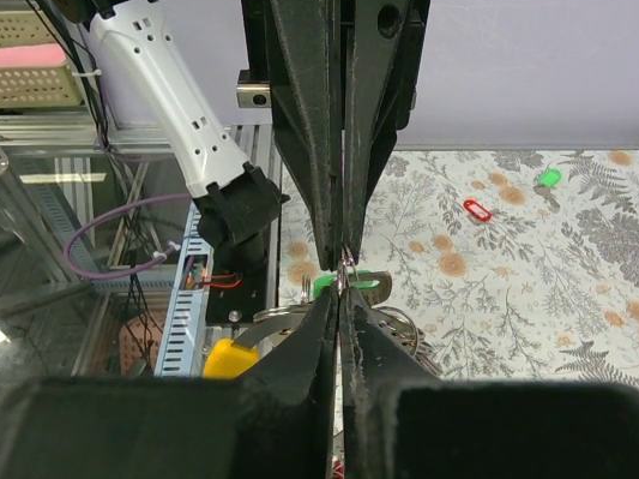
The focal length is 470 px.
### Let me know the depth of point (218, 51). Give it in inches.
Point (218, 51) sits about 28.8in away.

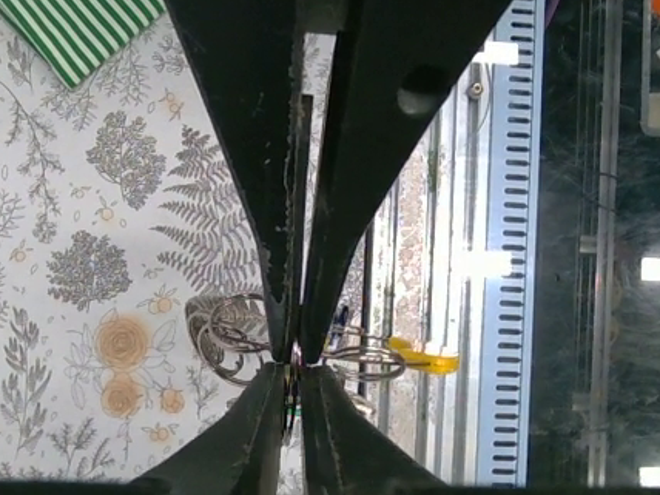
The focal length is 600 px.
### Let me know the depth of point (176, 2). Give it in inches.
Point (176, 2) sits about 3.1in away.

